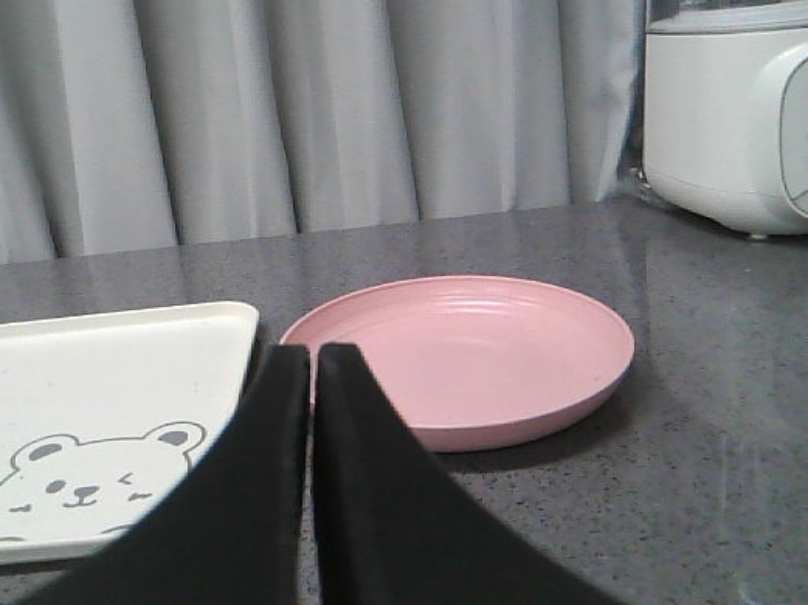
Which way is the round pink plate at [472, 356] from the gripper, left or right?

Right

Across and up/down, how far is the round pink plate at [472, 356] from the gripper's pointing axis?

Right by 10.0 cm; down by 18.1 cm

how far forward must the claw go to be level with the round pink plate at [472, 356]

30.4 cm

